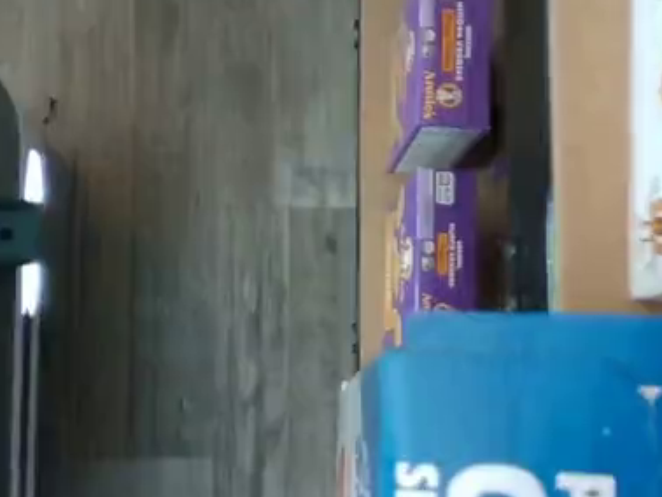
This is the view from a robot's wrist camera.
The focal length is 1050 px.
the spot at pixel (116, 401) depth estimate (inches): 40.8
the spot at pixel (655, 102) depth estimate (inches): 12.8
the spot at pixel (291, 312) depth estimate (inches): 41.7
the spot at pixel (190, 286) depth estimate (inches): 41.6
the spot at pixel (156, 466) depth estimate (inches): 40.6
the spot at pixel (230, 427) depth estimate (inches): 41.0
